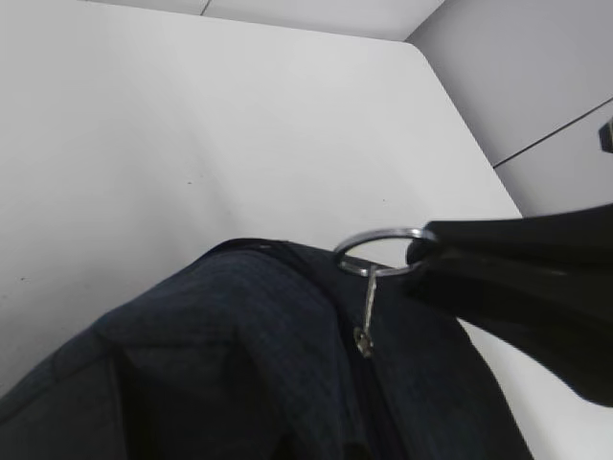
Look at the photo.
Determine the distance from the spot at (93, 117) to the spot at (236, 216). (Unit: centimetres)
I get 12.9 cm.
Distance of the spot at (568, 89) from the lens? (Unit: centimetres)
Looks like 64.4 cm.
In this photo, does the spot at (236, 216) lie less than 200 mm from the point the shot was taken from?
No
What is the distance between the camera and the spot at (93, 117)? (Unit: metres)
About 0.352 m.
